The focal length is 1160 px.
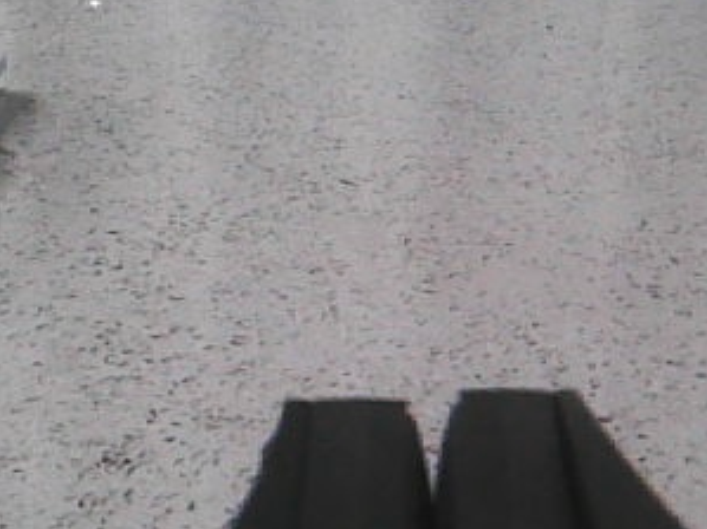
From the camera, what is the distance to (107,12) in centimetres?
48.8

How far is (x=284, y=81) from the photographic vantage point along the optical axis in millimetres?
427

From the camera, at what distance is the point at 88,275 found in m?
0.309

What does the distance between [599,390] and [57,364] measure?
0.409ft

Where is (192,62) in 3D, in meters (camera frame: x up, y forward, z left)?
(0.077, 0.442, 0.061)

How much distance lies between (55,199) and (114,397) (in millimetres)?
99

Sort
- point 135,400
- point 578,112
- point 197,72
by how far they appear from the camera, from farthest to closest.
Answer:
point 197,72
point 578,112
point 135,400

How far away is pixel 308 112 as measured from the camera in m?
0.404

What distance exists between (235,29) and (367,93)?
0.274 feet

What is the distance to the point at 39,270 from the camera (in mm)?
311

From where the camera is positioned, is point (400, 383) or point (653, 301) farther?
point (653, 301)

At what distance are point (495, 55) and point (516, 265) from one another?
163 millimetres

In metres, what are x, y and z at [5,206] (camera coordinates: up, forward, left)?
(0.017, 0.341, 0.100)

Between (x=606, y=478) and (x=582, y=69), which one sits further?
(x=582, y=69)

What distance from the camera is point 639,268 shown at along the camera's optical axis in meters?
0.316

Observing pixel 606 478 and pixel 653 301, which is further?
pixel 653 301

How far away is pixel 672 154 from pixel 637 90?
2.12 inches

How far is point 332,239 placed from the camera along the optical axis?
32.6 cm

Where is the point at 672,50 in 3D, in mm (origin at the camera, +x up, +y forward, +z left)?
(87, 462, -129)

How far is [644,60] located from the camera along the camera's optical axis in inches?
17.87

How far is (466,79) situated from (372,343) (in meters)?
0.178

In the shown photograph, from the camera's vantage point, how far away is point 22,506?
0.774 ft

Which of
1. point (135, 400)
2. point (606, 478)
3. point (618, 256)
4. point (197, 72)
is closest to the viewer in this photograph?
point (606, 478)
